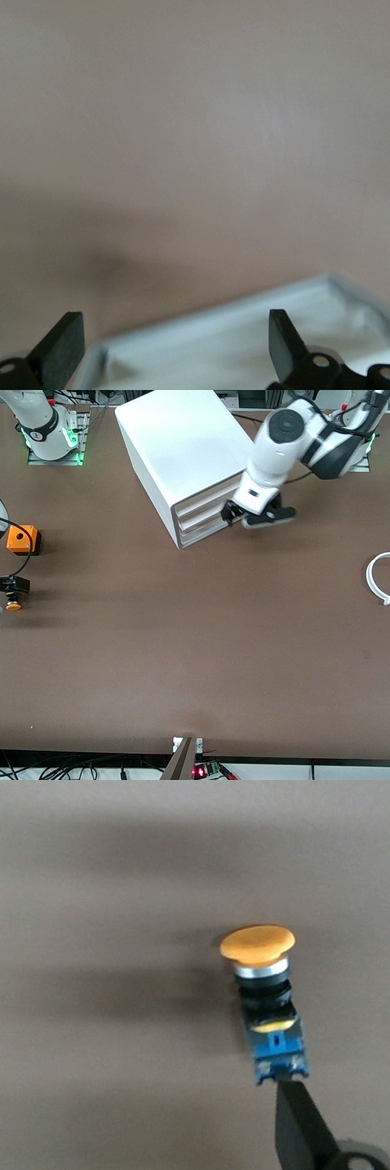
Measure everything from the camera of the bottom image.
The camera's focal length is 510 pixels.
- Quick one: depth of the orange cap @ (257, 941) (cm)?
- The orange cap @ (257, 941) lies at roughly 26.9 cm from the camera.
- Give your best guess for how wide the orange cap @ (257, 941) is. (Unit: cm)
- The real width of the orange cap @ (257, 941) is roughly 3.8 cm.
